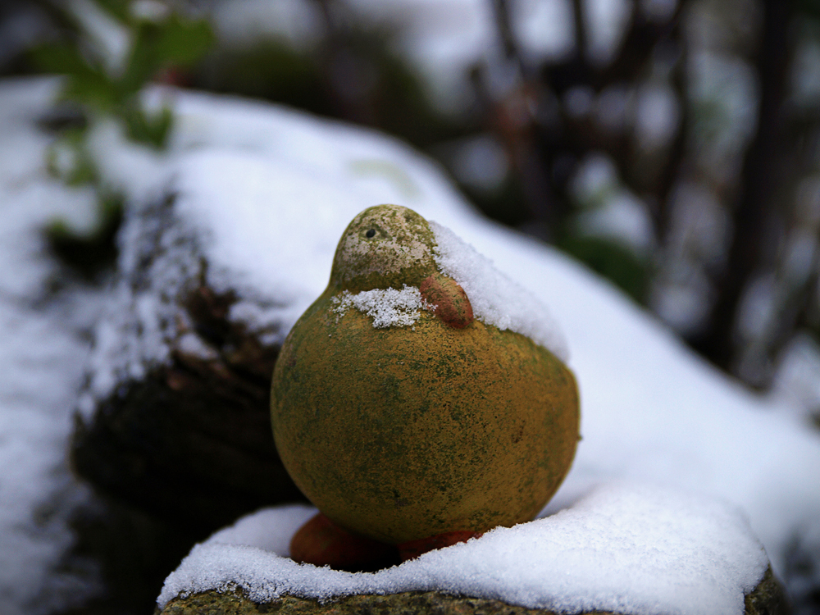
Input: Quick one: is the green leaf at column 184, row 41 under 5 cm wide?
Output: Yes.
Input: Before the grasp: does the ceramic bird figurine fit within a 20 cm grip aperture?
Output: Yes.
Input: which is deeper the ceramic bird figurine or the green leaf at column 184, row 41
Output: green leaf
